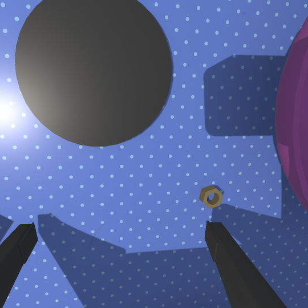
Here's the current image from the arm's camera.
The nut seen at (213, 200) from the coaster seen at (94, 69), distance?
114mm.
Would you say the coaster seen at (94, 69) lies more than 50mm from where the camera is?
Yes.
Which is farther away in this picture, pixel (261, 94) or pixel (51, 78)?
Pixel (261, 94).
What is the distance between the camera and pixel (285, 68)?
116mm.
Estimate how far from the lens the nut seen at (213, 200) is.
160mm.
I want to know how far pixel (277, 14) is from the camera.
148mm.
